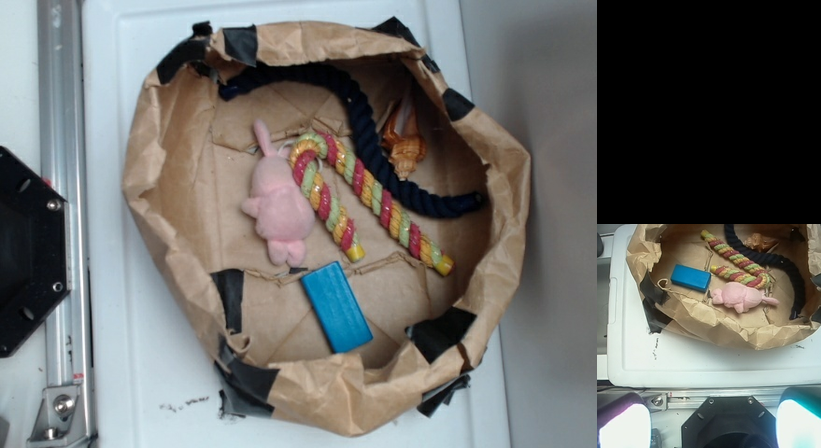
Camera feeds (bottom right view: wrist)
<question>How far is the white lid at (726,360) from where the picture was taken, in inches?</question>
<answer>Maybe 11.9 inches.</answer>
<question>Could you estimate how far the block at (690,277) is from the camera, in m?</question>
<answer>About 0.302 metres.</answer>
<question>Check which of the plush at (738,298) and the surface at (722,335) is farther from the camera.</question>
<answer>The more distant is the plush at (738,298).</answer>
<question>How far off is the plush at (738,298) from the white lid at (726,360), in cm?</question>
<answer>Best guess: 10.7 centimetres.</answer>
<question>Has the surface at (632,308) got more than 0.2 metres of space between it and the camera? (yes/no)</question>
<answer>Yes.</answer>
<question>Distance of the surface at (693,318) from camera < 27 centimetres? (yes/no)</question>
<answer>Yes.</answer>
